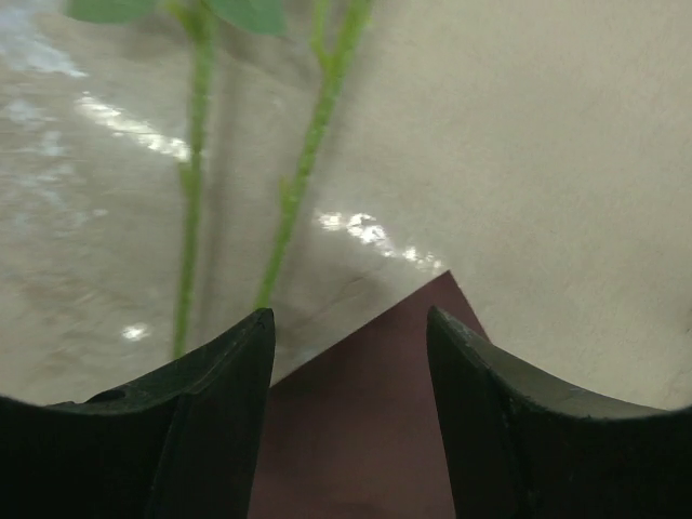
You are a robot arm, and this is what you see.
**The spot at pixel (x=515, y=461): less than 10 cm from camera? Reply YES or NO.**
YES

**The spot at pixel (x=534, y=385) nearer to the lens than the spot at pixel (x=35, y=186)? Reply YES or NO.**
YES

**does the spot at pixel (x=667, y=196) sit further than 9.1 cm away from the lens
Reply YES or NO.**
YES

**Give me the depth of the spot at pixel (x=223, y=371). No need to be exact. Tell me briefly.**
The spot at pixel (x=223, y=371) appears at a camera distance of 9 cm.

